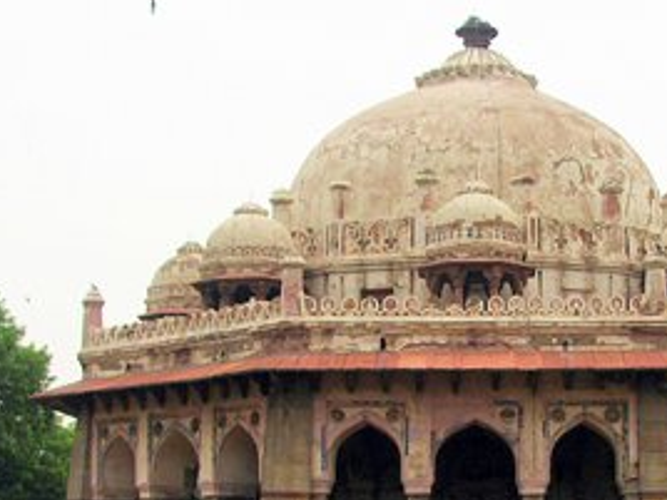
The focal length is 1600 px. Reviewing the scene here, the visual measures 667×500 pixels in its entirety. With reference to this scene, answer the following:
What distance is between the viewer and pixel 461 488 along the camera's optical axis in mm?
30980

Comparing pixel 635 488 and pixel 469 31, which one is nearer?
pixel 635 488

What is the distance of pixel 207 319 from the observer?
99.3 feet

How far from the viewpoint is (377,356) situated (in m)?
27.1

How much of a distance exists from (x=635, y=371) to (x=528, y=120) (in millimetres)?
9667

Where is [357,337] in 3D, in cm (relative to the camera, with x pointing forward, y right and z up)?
(2786, 41, -151)

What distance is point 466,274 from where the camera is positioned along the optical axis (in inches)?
1168

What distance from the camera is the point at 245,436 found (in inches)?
1155

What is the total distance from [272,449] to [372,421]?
177 centimetres

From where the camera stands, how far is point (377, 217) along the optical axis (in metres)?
34.2

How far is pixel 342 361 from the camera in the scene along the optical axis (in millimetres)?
26976

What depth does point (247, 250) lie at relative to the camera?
31664 mm

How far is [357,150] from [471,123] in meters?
2.61

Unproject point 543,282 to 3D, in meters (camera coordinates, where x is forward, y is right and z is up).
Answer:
(32.57, 4.30, -0.66)

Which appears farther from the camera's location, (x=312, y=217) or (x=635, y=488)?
(x=312, y=217)

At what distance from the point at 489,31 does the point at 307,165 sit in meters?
5.65

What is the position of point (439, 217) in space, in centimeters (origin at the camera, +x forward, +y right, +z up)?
(3046, 201, 62)

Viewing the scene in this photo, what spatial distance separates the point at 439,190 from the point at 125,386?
25.4 ft

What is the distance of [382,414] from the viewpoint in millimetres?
27429

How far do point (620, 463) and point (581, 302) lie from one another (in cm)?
292

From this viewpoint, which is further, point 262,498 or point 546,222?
point 546,222
